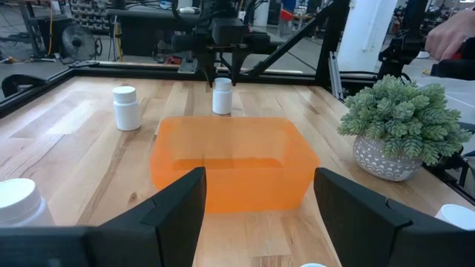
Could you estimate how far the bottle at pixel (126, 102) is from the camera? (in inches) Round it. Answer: roughly 16 in
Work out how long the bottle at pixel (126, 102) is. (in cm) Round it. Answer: roughly 8 cm
